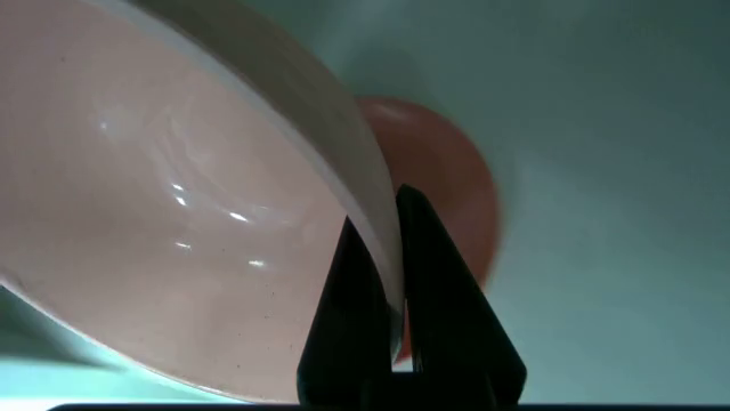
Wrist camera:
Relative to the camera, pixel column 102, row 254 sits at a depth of 15.5 cm.
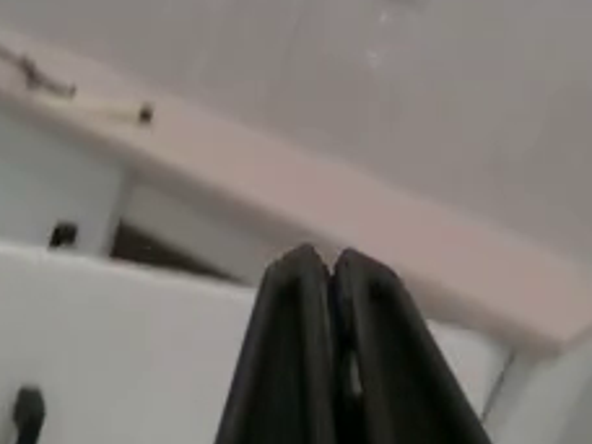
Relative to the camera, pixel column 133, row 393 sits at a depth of 48.3 cm.
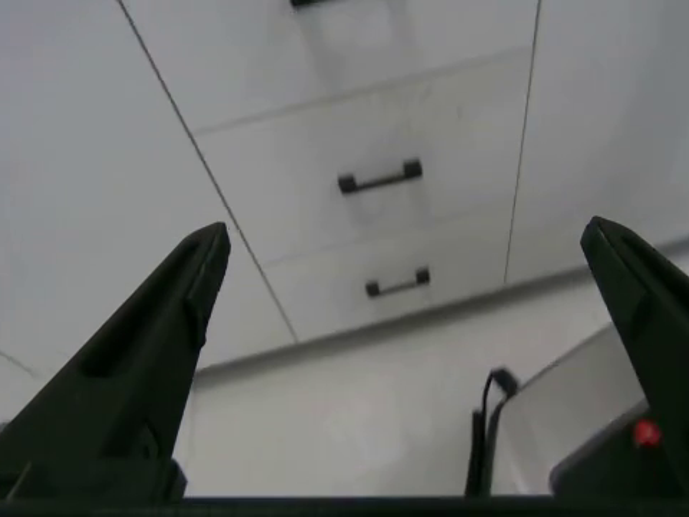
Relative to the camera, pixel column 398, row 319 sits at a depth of 89.1 cm.
